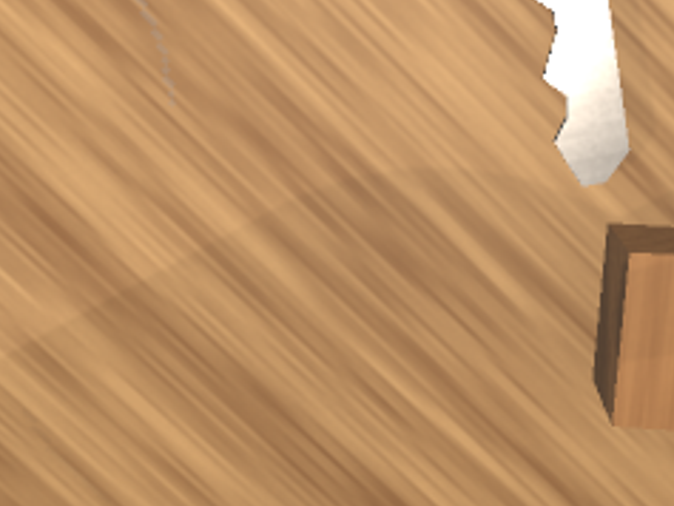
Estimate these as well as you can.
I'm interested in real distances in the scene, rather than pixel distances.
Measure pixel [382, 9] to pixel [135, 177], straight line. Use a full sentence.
The straight-line distance between pixel [382, 9] and pixel [135, 177] is 3.4 centimetres.
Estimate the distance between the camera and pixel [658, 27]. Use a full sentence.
The z-distance from the camera to pixel [658, 27] is 15.3 centimetres.
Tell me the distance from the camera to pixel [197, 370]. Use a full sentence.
Pixel [197, 370] has a depth from the camera of 16.4 centimetres.
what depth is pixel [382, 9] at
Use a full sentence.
Pixel [382, 9] sits 15.5 centimetres from the camera.
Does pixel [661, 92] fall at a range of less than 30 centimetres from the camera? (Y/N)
Y.
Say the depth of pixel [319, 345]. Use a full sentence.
In camera coordinates, pixel [319, 345] has a depth of 16.2 centimetres.
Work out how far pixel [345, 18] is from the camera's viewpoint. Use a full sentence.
Looking through the camera, pixel [345, 18] is about 15.5 centimetres away.
